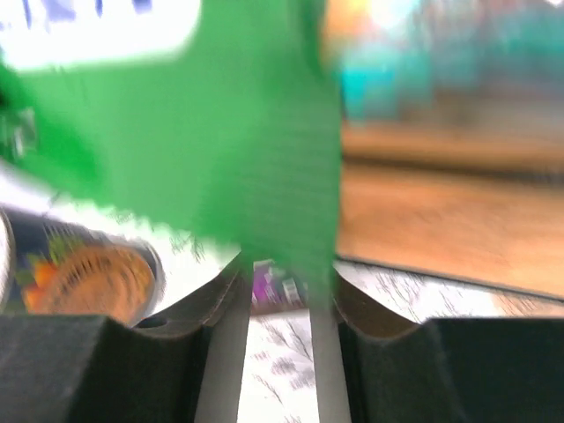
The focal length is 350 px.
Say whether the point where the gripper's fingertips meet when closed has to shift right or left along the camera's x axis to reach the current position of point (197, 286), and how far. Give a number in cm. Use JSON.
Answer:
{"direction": "left", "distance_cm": 5.6}

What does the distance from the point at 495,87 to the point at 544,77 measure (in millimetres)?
23

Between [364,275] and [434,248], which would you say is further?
[364,275]

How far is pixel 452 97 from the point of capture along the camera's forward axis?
0.198 m

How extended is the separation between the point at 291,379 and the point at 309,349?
2.1 centimetres

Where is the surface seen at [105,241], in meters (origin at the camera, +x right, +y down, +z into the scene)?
(-0.107, 0.016, 0.208)

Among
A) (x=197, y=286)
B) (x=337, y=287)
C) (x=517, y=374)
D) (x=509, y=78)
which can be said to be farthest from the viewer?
(x=197, y=286)

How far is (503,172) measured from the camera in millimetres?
181

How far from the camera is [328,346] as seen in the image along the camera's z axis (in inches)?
3.25

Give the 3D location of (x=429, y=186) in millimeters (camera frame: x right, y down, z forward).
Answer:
(81, -16, 191)

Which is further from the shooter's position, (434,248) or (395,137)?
(395,137)

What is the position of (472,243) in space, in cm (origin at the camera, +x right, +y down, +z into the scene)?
(9.8, 1.5, 17.8)

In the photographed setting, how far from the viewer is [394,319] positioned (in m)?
0.078

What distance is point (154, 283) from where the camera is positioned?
236mm

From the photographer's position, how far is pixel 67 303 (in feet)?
0.568

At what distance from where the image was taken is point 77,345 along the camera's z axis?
0.033m

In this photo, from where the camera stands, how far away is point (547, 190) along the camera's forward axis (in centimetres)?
17.2

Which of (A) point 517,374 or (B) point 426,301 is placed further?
(B) point 426,301

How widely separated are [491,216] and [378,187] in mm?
60

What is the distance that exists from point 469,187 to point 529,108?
53 millimetres

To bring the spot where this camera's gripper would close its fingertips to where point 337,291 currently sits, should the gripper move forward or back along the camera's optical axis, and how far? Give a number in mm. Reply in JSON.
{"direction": "back", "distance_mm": 51}

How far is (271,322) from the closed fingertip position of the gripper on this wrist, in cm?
8.1

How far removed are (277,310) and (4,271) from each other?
139mm

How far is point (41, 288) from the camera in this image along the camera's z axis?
159 mm

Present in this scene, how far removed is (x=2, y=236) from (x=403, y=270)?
19.9 cm

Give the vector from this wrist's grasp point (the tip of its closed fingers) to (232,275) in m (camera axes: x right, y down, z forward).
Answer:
(-0.015, 0.000, -0.036)

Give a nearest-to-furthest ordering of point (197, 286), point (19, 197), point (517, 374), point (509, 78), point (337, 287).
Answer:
1. point (517, 374)
2. point (337, 287)
3. point (509, 78)
4. point (197, 286)
5. point (19, 197)
